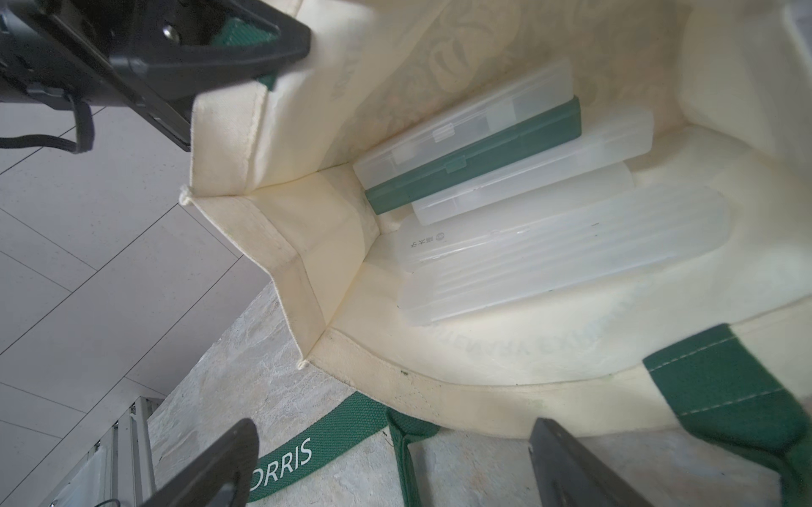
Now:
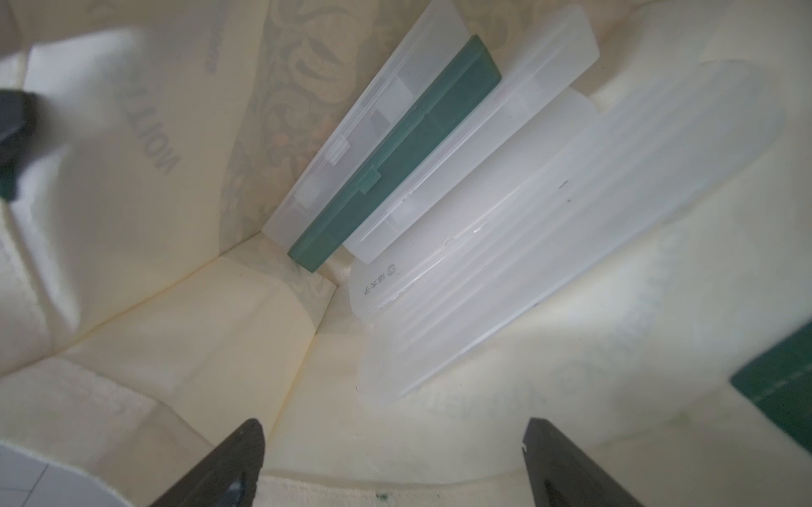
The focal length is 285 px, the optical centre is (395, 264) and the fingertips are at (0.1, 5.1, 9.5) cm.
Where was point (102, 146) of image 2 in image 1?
[324, 75]
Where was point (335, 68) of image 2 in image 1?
[460, 67]
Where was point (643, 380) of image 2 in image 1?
[595, 354]
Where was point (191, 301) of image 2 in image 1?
[305, 197]
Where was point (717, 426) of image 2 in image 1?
[626, 382]
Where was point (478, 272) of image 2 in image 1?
[512, 260]
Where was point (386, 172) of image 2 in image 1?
[471, 164]
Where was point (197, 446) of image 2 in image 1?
[309, 292]
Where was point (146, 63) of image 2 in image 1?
[371, 32]
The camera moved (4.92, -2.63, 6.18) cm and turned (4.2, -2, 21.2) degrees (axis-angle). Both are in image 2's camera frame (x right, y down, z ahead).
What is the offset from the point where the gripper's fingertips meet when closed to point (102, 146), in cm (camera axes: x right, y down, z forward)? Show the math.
Same point in image 1: (324, 75)
Lens distortion: small
Corrected for the turn = (324, 75) rotated by (-4.2, 2, -21.2) degrees = (280, 139)
Parallax in x = 280 - 102 = 178 px
Pixels from centre = 280 - 395 = -115 px
Depth = (focal length * move right - pixels from centre * move ahead) / parallax = (285 * 4.92 - (-115) * 6.18) / 178 = (1402.2 - (-710.7)) / 178 = 2112.9 / 178 = 11.9 cm
Right of the camera ≈ -12.2 cm
Down from the camera ≈ -4.6 cm
Offset = (right, down, depth) - fingertips = (-12.2, -4.6, 11.9) - (0.1, 5.1, 9.5) = (-12.3, -9.7, 2.4) cm
Between the fingers? no
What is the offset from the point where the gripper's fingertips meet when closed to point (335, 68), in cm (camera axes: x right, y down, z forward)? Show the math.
Same point in image 1: (460, 67)
Lens distortion: small, but non-square pixels can throw off triangulation
Depth by eye ≈ 18.8 cm
Right of the camera ≈ -4.0 cm
Down from the camera ≈ -12.1 cm
Offset = (right, down, depth) - fingertips = (-4.0, -12.1, 18.8) - (0.1, 5.1, 9.5) = (-4.1, -17.2, 9.3) cm
Between the fingers? no
